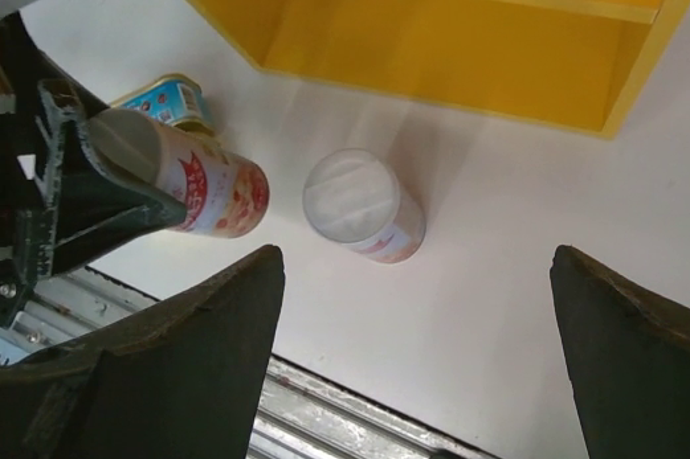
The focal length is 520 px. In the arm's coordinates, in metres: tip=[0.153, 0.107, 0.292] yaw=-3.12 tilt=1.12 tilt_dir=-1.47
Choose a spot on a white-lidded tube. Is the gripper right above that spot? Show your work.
White-lidded tube: at (358, 205)
Spot straight below the gripper: (470, 290)
Gap right in the image ~ -0.065 m
Gap up in the image ~ 0.051 m
Image right, in the arm's axes = (cos(yaw), sin(yaw)) = (cos(-3.12), sin(-3.12)) = (-1.000, -0.022)
Image up, in the arm's axes = (-sin(yaw), cos(yaw)) = (0.022, -1.000)
Move = gap right * image right + gap up * image up = -0.065 * (-1.000, -0.022) + 0.051 * (0.022, -1.000) = (0.066, -0.050) m
New position = tip + move = (0.153, 0.107) + (0.066, -0.050) = (0.219, 0.057) m
Distance to move = sqrt(0.066**2 + (-0.050)**2) = 0.083 m
Lined up (within 0.02 m)? 0.083 >= 0.02, so no
